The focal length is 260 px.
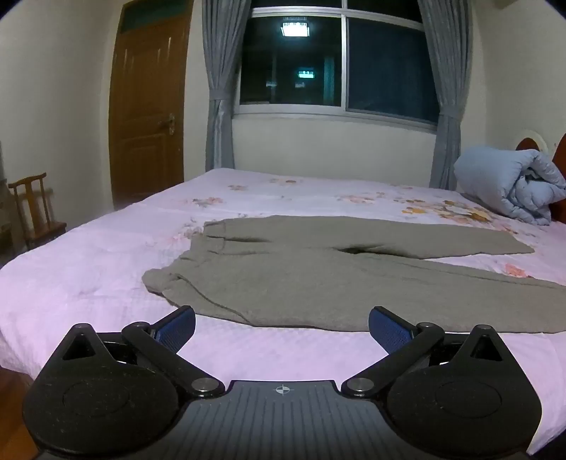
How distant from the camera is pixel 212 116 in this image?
164.8 centimetres

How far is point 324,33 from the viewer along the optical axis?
5.026 feet

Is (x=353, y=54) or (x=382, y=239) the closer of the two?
(x=382, y=239)

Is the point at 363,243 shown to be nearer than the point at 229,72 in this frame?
Yes

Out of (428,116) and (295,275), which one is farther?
(428,116)

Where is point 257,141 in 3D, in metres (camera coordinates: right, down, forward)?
(-0.197, -0.753, 1.834)

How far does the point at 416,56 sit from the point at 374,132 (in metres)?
0.795

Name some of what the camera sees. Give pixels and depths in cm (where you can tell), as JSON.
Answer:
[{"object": "wooden chair", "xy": [34, 209]}, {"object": "pink floral bed sheet", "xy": [88, 283], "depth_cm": 31.6}, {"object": "window", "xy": [336, 60]}]

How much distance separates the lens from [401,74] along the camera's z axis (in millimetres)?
1567

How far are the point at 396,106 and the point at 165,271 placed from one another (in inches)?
78.07

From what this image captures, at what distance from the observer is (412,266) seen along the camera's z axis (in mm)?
402

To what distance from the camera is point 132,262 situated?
1.313 ft

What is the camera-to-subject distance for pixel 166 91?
1721 mm

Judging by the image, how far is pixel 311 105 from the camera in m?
1.740

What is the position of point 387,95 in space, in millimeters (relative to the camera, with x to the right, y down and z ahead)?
(781, -1118, 1649)

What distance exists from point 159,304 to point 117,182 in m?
2.301

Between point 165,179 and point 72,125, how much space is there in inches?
40.60

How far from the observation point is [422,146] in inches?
67.02
